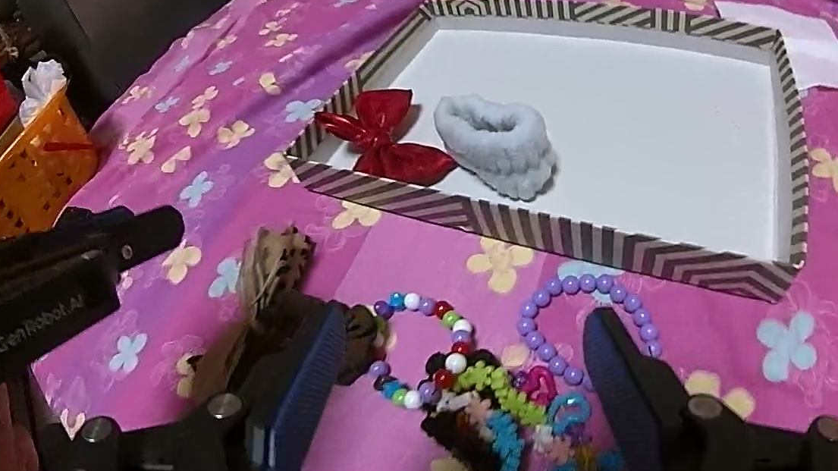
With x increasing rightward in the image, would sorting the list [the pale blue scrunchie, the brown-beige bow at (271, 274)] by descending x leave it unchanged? yes
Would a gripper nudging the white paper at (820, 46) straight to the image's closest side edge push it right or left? right
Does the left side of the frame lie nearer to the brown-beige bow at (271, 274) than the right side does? yes
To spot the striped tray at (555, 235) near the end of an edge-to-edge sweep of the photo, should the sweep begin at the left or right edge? left
